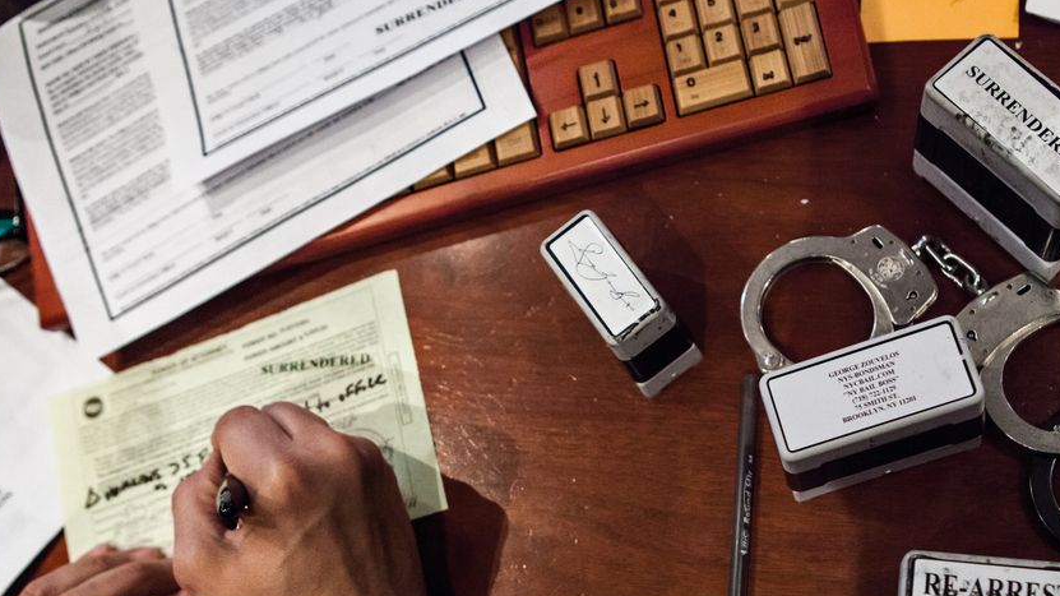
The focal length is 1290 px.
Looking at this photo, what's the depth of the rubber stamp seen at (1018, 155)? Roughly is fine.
513 mm.
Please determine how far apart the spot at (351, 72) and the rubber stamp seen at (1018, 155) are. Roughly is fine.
325 mm.
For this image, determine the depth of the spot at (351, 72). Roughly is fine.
634 mm.
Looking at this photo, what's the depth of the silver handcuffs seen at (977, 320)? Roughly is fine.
554 mm.
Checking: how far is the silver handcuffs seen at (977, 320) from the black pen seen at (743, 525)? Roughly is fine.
133 mm.
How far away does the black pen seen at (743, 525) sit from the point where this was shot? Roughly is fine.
554 mm.
